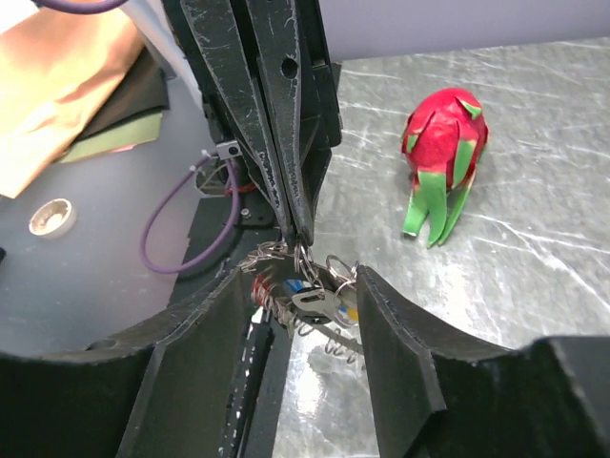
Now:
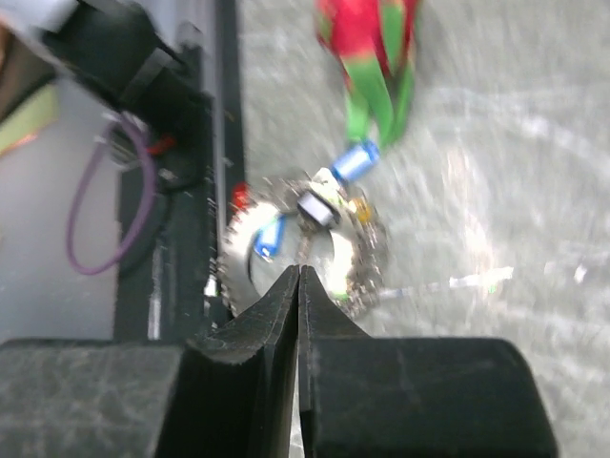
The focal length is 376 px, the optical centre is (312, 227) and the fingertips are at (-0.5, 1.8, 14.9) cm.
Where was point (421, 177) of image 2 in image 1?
[458, 277]
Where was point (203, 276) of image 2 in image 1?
[254, 305]
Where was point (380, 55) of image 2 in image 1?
[448, 175]
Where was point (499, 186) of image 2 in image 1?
[520, 301]
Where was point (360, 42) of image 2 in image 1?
[436, 161]
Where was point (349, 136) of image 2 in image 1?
[405, 227]
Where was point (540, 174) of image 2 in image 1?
[554, 301]
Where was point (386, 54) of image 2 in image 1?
[453, 175]
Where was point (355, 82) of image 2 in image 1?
[422, 188]
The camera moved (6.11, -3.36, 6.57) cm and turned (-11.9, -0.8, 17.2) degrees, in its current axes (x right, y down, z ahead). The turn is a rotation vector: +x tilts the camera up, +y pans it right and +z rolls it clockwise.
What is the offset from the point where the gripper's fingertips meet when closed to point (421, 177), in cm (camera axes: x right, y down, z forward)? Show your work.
Same point in image 1: (458, 277)
Lens distortion: small
Without the rotation = (458, 277) rotated by (11.9, 0.8, -17.2) degrees = (462, 153)
Disparity in x = 462 - 421 = 41 px
Pixels from centre = 462 - 312 = 150 px
Depth = (focal length · move right - pixels from centre · move ahead) / disparity = (376 · 6.11 - 150 · 6.57) / 41 = (2297.36 - 985.5) / 41 = 1311.86 / 41 = 32.0 cm
Right of the camera = (x - centre x) · depth / focal length = (421 - 312) · 32.0 / 376 = 9.3 cm
Down from the camera = (y - centre y) · depth / focal length = (177 - 227) · 32.0 / 376 = -4.3 cm
From the fingertips = (right, down, depth) - fingertips = (9.3, -4.3, 32.0) - (-0.5, 1.8, 14.9) = (9.8, -6.1, 17.1) cm
Would closing now pinch that exact spot? no
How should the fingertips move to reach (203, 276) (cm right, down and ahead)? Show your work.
Same point in image 1: (254, 305)
Lens distortion: small
Without the rotation = (254, 305) rotated by (11.9, 0.8, -17.2) degrees = (274, 239)
Disparity in x = 274 - 203 = 71 px
Pixels from centre = 274 - 312 = -38 px
Depth = (focal length · move right - pixels from centre · move ahead) / disparity = (376 · 6.11 - (-38) · 6.57) / 71 = (2297.36 - (-249.66)) / 71 = 2547.02 / 71 = 35.9 cm
Right of the camera = (x - centre x) · depth / focal length = (203 - 312) · 35.9 / 376 = -10.4 cm
Down from the camera = (y - centre y) · depth / focal length = (276 - 227) · 35.9 / 376 = 4.7 cm
From the fingertips = (right, down, depth) - fingertips = (-10.4, 4.7, 35.9) - (-0.5, 1.8, 14.9) = (-9.9, 2.9, 21.0) cm
Would closing now pinch that exact spot? no
